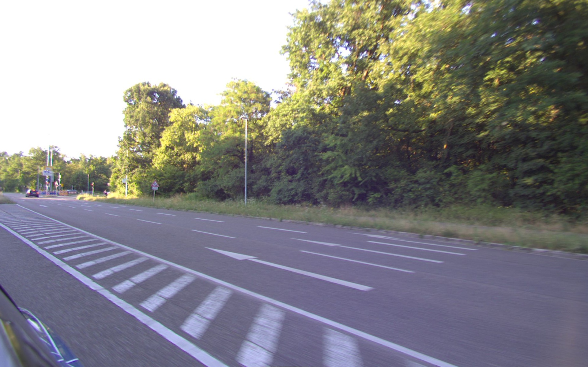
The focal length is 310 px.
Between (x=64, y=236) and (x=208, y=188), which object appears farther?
(x=208, y=188)

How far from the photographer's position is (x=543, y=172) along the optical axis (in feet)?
51.4

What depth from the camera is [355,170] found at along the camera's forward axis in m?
20.0

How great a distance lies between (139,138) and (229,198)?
119ft

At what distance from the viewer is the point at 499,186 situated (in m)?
16.2

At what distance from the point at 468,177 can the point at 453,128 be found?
259 inches

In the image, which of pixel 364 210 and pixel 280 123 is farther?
pixel 280 123

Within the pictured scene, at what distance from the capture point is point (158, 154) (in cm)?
5045

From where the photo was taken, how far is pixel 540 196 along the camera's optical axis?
579 inches

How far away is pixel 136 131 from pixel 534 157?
178 feet

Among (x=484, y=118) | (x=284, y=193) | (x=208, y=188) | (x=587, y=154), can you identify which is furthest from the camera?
(x=208, y=188)

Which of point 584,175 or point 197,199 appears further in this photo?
point 197,199

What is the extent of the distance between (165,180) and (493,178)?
140 ft

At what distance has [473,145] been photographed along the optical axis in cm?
1858

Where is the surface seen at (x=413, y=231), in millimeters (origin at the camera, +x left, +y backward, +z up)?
(-5148, -12715, -1981)

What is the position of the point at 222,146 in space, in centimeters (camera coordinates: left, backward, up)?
(725, -3319, 376)

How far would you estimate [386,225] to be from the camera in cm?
1385

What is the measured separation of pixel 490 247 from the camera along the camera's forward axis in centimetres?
1026

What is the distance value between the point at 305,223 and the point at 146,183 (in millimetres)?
38212

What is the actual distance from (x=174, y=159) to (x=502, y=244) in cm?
5049

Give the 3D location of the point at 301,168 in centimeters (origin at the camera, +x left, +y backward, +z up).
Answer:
(-107, -2747, 125)

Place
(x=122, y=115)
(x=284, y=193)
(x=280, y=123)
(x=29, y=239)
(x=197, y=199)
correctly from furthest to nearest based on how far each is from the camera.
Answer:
(x=122, y=115) > (x=197, y=199) > (x=280, y=123) > (x=284, y=193) > (x=29, y=239)

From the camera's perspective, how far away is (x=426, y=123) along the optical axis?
77.0 ft
